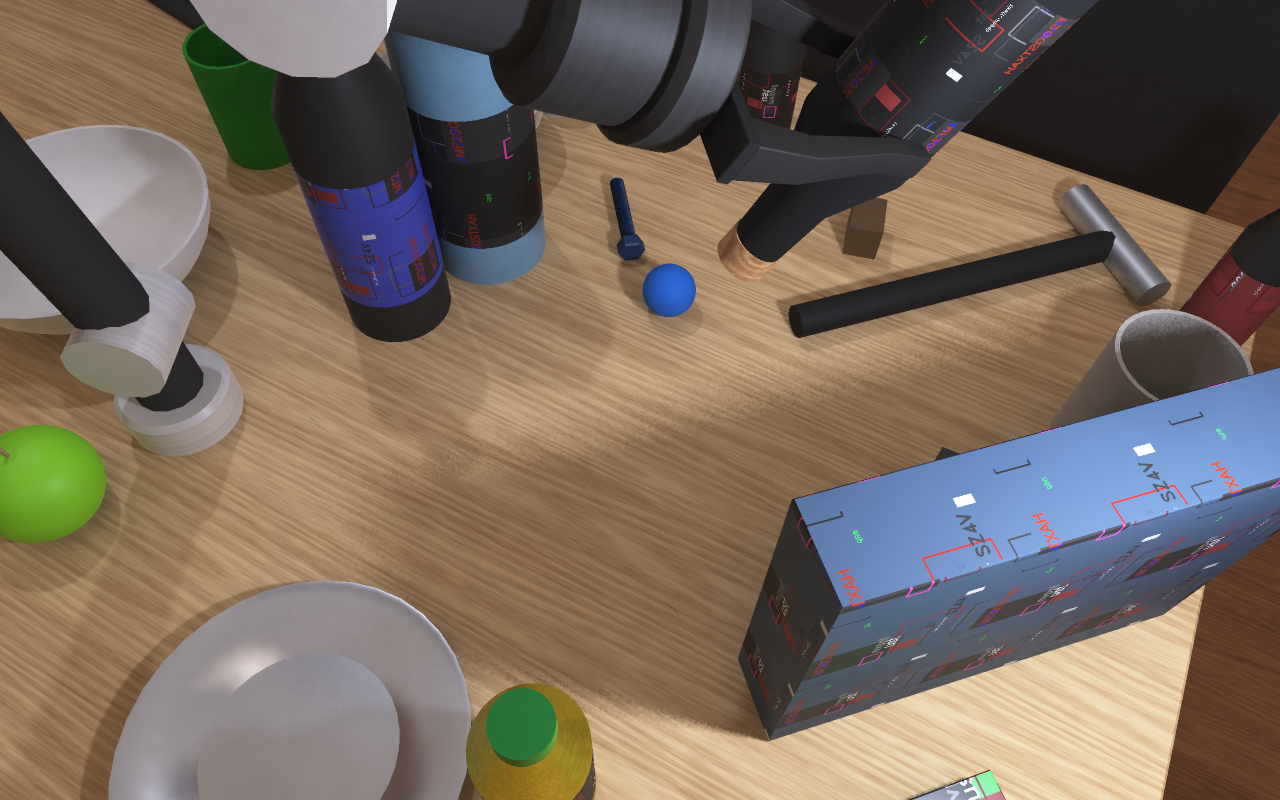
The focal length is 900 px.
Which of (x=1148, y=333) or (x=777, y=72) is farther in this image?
(x=777, y=72)

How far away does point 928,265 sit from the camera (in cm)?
72.0

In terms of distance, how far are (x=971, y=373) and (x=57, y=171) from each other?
0.714 m

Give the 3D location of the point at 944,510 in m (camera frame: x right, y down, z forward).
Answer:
(0.124, 0.045, 0.368)

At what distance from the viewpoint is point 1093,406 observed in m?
0.573

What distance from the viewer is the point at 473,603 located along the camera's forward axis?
1.824 ft

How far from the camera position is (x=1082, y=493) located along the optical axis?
374 mm

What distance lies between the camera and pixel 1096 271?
0.719 metres

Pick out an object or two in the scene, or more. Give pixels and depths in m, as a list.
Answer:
- block [865, 228]: 0.700 m
- bottle [531, 747]: 0.382 m

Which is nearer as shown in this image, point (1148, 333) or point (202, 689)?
point (202, 689)

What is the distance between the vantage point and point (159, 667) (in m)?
0.516

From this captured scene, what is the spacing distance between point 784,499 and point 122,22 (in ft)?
2.584

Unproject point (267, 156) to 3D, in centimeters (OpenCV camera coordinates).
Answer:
(-31.1, -20.3, 75.6)

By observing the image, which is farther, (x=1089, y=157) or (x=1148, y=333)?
(x=1089, y=157)

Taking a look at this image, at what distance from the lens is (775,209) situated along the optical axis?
44.0 cm

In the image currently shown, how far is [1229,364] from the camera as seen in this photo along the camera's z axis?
558 millimetres

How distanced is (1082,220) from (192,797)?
2.412 feet

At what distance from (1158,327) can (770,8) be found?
1.168 ft
